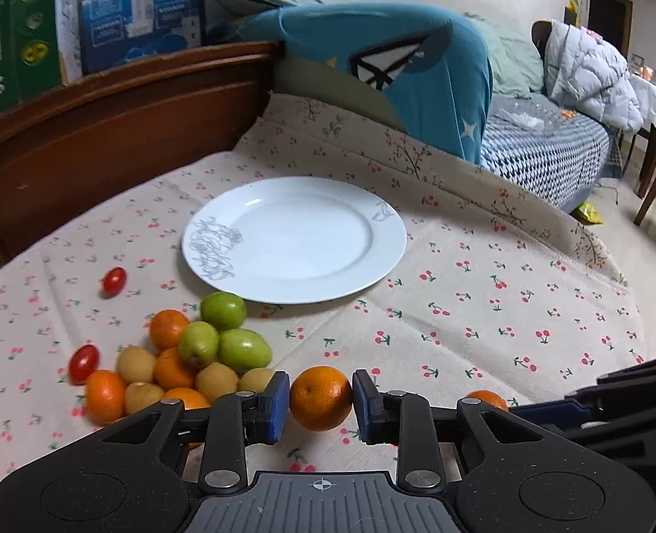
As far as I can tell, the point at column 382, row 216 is 33.6 centimetres from the camera.
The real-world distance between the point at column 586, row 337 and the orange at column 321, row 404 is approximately 24.5 centimetres.
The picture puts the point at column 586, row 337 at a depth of 22.9 centimetres.
